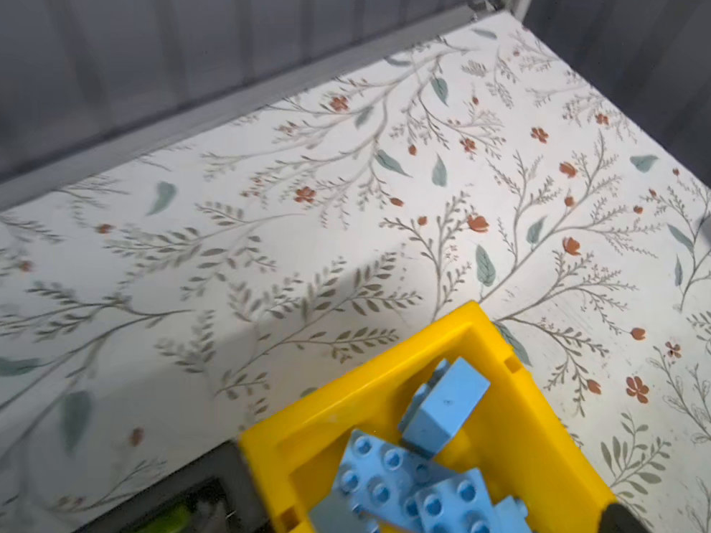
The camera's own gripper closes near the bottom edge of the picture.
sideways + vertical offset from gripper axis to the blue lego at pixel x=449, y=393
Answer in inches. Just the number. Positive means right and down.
[+0.7, +2.4]
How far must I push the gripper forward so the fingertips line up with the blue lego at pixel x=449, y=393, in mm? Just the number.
106
